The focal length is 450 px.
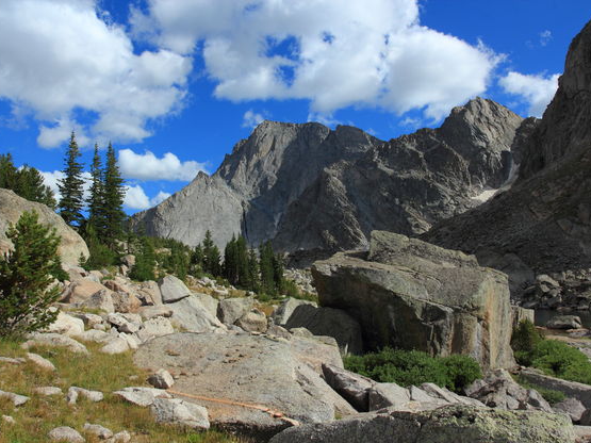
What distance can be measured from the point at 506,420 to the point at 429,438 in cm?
87

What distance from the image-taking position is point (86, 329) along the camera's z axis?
14397mm

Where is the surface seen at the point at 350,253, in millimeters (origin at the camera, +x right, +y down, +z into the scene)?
(3053, 1804, 25003)

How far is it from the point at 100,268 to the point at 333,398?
26.4 m

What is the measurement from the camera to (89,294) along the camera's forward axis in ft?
62.7

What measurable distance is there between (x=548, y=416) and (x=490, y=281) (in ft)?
54.5

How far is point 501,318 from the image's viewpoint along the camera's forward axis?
834 inches

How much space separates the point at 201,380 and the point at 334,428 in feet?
17.8

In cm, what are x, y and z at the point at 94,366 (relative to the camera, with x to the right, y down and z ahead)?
(-492, 356, 1088)

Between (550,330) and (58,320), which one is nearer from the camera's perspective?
(58,320)

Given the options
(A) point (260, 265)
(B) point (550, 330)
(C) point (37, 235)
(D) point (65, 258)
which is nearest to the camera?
(C) point (37, 235)

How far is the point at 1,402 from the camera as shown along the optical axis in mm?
7883

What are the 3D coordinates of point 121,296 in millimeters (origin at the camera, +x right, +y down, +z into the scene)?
(-7481, 3240, 19199)

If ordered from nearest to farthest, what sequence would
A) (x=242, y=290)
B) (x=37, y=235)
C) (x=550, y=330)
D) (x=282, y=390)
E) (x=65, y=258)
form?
(x=282, y=390) < (x=37, y=235) < (x=65, y=258) < (x=550, y=330) < (x=242, y=290)

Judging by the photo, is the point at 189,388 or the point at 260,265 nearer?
the point at 189,388

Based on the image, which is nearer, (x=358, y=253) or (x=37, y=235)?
(x=37, y=235)

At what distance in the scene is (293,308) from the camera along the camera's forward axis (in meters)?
26.2

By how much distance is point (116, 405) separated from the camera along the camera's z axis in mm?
8838

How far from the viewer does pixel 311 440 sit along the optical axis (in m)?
6.83

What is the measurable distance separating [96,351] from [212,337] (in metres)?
3.43

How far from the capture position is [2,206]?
1161 inches

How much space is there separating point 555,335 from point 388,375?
103 feet

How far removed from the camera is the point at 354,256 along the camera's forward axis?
24.8 metres
